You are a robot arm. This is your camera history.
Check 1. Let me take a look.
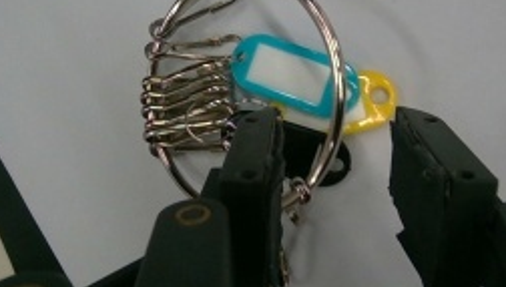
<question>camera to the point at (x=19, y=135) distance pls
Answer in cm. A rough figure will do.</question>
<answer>20</answer>
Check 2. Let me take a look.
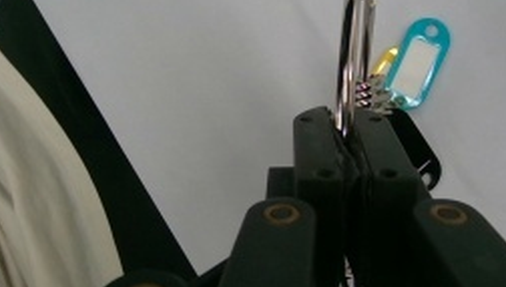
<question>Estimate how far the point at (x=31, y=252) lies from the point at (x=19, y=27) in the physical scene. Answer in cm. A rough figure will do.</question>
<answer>19</answer>
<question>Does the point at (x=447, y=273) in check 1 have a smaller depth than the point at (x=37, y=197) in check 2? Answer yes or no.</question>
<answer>Yes</answer>
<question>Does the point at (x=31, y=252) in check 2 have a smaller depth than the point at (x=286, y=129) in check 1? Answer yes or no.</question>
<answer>No</answer>
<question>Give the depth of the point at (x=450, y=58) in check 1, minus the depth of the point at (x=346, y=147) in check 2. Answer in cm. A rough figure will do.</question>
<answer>4</answer>
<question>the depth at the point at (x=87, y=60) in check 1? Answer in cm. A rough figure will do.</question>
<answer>19</answer>
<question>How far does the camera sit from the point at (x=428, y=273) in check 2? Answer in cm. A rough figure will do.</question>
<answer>7</answer>
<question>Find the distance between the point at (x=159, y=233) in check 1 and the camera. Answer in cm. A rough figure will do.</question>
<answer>7</answer>
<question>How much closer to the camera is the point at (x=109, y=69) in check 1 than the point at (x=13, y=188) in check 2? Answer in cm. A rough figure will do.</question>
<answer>16</answer>
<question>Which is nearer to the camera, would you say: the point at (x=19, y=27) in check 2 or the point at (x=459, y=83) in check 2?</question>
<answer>point at (x=459, y=83) in check 2</answer>
